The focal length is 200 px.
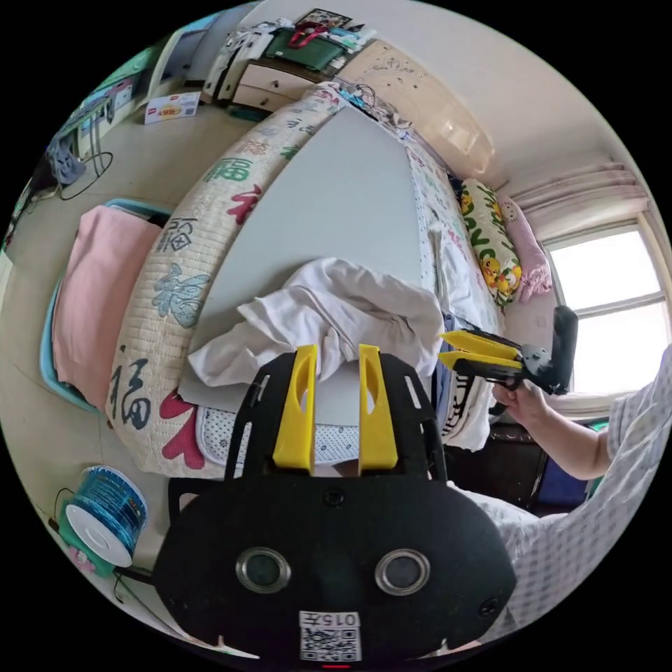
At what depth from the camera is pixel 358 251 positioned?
0.434 m

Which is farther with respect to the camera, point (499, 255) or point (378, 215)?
point (499, 255)

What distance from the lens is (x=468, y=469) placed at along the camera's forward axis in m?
0.970

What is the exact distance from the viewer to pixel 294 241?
0.346 meters

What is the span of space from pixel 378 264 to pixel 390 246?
0.106m

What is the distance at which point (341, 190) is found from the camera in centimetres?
44.9

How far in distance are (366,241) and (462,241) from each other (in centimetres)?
101.3

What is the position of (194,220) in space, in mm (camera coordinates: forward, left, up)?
(258, 263, 222)

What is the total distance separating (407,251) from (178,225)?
1.966ft

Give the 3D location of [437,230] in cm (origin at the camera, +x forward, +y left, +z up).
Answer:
(78.0, -47.4, 53.3)

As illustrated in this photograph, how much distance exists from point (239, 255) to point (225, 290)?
0.067m

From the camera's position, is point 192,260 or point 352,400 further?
point 352,400

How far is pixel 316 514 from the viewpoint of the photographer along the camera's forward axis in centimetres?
4.1

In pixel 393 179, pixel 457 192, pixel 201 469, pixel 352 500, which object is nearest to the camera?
pixel 352 500

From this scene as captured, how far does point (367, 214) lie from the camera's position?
0.486 m

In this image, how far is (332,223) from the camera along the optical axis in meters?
0.408

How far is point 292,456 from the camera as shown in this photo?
0.061 m

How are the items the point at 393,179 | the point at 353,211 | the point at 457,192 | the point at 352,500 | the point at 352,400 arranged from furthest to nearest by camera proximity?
the point at 457,192
the point at 393,179
the point at 353,211
the point at 352,400
the point at 352,500

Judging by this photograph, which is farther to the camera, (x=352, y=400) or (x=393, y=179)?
(x=393, y=179)

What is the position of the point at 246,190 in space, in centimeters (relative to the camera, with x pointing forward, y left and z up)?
(31.4, 19.4, 31.9)

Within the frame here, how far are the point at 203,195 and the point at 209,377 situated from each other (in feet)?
1.167

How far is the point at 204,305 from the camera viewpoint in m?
0.254

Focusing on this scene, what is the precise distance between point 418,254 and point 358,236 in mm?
269
